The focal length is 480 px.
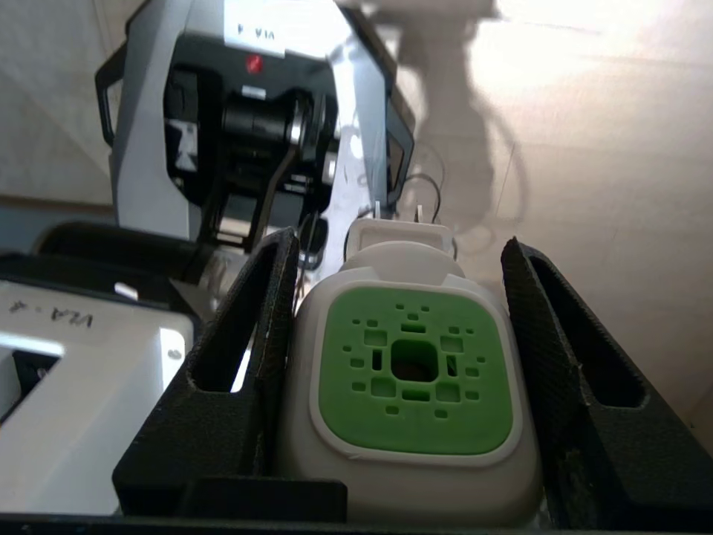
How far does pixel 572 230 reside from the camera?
124.7 cm

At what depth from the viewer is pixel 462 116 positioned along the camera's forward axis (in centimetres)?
110.6

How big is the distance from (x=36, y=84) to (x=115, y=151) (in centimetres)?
42.8

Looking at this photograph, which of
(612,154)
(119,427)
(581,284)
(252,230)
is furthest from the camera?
(581,284)

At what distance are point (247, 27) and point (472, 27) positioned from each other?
46.5 centimetres

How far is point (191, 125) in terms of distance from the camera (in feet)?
3.25

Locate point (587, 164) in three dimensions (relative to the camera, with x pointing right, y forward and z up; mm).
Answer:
(555, 1135, 248)

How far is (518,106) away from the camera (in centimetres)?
107.6

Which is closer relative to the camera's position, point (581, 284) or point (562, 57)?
point (562, 57)

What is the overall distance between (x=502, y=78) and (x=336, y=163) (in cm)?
41.5

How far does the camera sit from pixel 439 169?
3.922ft

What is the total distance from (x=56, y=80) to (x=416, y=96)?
902 millimetres

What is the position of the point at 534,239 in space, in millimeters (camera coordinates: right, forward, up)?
(468, 1250, 75)

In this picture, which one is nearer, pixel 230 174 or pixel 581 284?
pixel 230 174

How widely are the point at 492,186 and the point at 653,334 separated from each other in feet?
2.34

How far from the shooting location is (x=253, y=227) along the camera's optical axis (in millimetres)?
922

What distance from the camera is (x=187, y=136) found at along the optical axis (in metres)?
1.00

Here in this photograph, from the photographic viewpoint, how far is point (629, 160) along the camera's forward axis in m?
1.12

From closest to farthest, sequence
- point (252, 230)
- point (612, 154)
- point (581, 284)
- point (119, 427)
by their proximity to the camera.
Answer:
point (119, 427), point (252, 230), point (612, 154), point (581, 284)

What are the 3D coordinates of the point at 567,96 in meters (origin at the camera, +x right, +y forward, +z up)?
(0.469, 1.049, 0.379)

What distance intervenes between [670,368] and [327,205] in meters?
1.23

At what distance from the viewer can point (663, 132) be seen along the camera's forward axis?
42.10 inches
